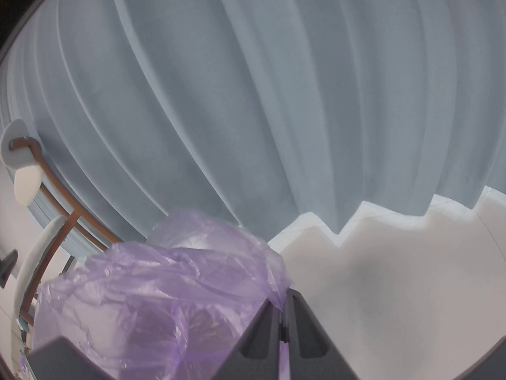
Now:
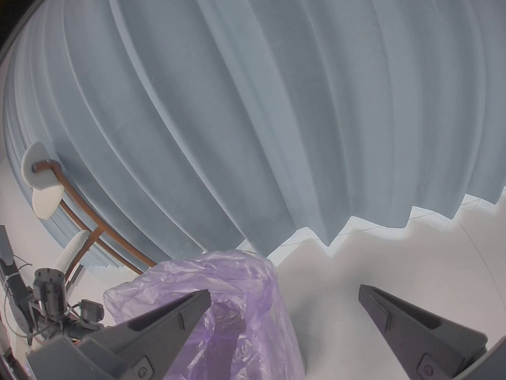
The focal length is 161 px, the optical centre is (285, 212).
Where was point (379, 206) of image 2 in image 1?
[396, 190]
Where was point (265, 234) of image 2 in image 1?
[262, 218]
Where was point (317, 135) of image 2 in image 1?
[337, 92]
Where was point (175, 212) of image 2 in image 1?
[155, 190]
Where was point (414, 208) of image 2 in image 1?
[435, 195]
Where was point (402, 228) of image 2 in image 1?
[421, 216]
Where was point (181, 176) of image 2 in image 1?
[163, 145]
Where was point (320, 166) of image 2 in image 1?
[338, 132]
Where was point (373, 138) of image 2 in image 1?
[402, 105]
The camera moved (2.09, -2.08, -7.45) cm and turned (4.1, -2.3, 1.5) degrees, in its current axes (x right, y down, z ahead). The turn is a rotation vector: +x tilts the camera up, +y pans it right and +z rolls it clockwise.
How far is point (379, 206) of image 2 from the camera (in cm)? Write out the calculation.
Match in image 1: (396, 190)
Lens distortion: too large to triangulate
Estimated depth ≈ 40.3 cm
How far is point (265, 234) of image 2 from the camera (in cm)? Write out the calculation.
Match in image 1: (262, 218)
Lens distortion: small
Corrected for the turn = (262, 218) rotated by (-4.1, 2.3, -1.5) degrees = (269, 230)
Parallax in x = 269 - 265 = 4 px, too small to triangulate
Estimated depth ≈ 47.1 cm
